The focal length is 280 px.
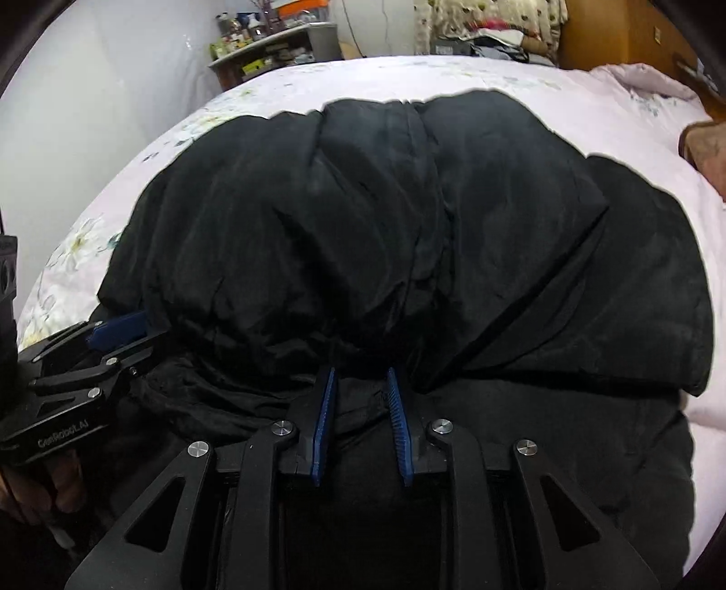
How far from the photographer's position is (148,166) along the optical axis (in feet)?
1.23

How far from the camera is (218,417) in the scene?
9.9cm

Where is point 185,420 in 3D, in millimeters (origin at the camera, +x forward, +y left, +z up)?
(95, 75, -50)

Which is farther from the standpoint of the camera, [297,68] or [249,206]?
[297,68]

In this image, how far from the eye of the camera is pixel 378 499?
3.19 inches

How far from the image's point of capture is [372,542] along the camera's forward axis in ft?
0.23

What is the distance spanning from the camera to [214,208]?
4.55 inches

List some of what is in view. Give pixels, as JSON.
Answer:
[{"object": "bedspread", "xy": [567, 90]}]

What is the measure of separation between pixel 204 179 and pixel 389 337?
5.01 inches

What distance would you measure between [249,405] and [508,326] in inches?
4.33

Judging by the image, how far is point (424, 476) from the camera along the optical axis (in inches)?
2.42

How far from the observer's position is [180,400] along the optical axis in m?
0.10

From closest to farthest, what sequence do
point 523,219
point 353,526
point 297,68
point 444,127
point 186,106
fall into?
point 353,526 < point 523,219 < point 444,127 < point 297,68 < point 186,106

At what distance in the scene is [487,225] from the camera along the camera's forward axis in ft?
0.34

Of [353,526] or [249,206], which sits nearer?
[353,526]

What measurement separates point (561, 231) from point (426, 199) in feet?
0.19

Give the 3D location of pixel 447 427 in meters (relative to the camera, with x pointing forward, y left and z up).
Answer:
(0.074, -0.025, -0.036)

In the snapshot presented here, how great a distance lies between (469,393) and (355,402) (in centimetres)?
4.7
